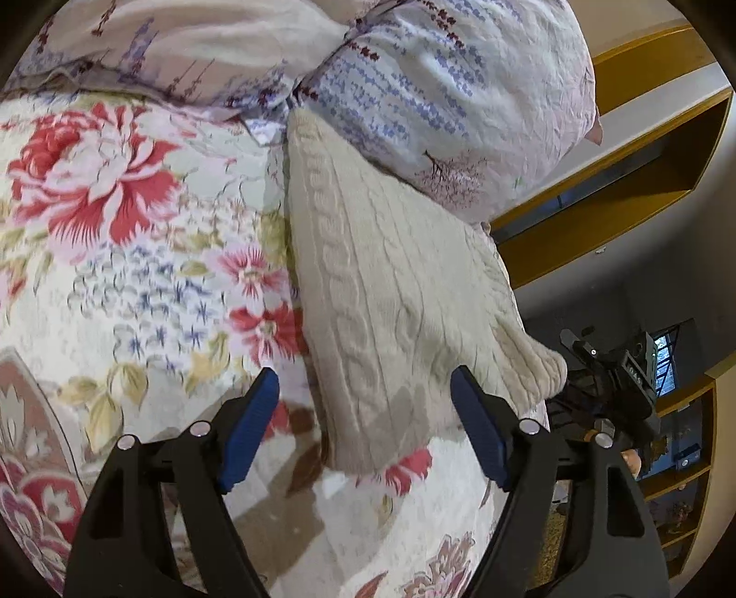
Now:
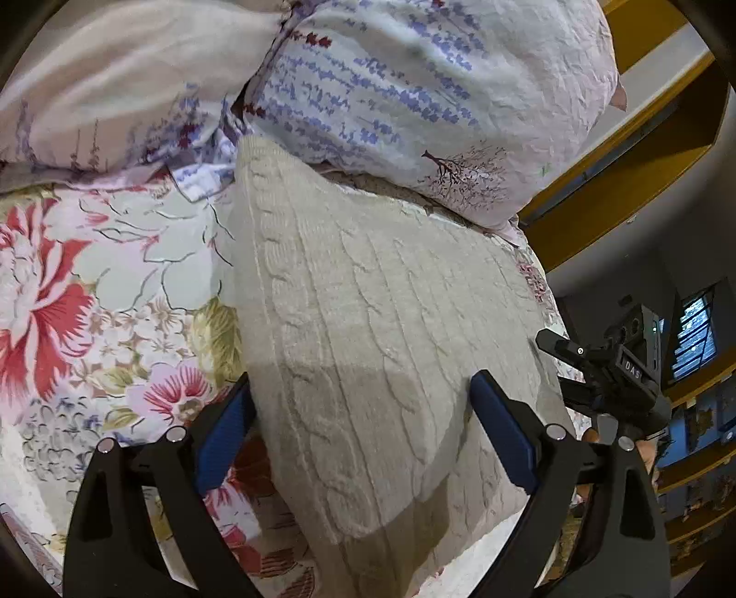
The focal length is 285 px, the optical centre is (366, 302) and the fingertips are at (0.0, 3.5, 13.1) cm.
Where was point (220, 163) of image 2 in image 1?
[282, 123]
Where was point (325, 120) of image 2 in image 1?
[361, 113]
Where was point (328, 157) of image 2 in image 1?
[354, 141]
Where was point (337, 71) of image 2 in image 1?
[378, 79]
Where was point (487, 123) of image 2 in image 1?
[476, 137]
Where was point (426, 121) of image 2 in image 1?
[431, 128]
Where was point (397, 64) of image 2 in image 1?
[420, 83]
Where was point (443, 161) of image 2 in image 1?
[437, 161]
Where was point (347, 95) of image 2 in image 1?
[380, 98]
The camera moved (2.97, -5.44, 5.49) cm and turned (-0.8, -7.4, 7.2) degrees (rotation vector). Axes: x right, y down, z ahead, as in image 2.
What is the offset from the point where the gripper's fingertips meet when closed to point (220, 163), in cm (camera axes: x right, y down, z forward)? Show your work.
In image 1: (282, 123)
Lens distortion: noticeable, but triangulation still works here
Without the rotation = (282, 123) rotated by (0.8, 7.4, -7.2) degrees = (299, 133)
Shift in x = 299 - 220 = 79 px
Pixels from centre = 299 - 366 = -67 px
Depth = (focal length * move right - pixels from centre * move ahead) / shift = (285 * 2.97 - (-67) * 5.49) / 79 = (846.45 - (-367.83)) / 79 = 1214.28 / 79 = 15.4 cm
Right of the camera ≈ -9.7 cm
Down from the camera ≈ -9.3 cm
Offset = (right, down, depth) - fingertips = (-9.7, -9.3, 15.4) - (0.0, 3.5, 13.1) = (-9.7, -12.8, 2.3) cm
Between the fingers? no
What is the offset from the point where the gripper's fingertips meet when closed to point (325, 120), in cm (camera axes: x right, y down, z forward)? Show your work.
In image 1: (361, 113)
Lens distortion: noticeable, but triangulation still works here
Without the rotation = (361, 113) rotated by (0.8, 7.4, -7.2) degrees = (374, 107)
Shift in x = 374 - 325 = 49 px
Pixels from centre = 374 - 366 = 8 px
Depth = (focal length * move right - pixels from centre * move ahead) / shift = (285 * 2.97 - 8 * 5.49) / 49 = (846.45 - 43.92) / 49 = 802.53 / 49 = 16.4 cm
Right of the camera ≈ -2.8 cm
Down from the camera ≈ -12.4 cm
Offset = (right, down, depth) - fingertips = (-2.8, -12.4, 16.4) - (0.0, 3.5, 13.1) = (-2.8, -15.9, 3.3) cm
Between the fingers? no
